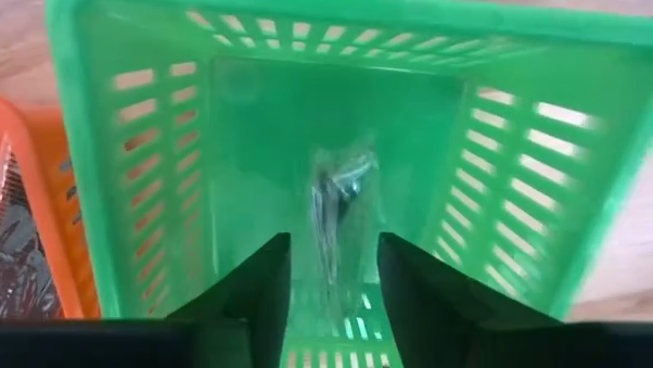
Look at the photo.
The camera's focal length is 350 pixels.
### Determine if the silvery crinkled packet at 8,248 is positioned left of the end effector.
yep

### how far away is the silvery crinkled packet at 8,248 from the camera in this shot
I need it in m. A rough figure will do.
approx. 0.13 meters

### In the image, to point at the silvery crinkled packet at 8,248, up or down for the end effector?
down

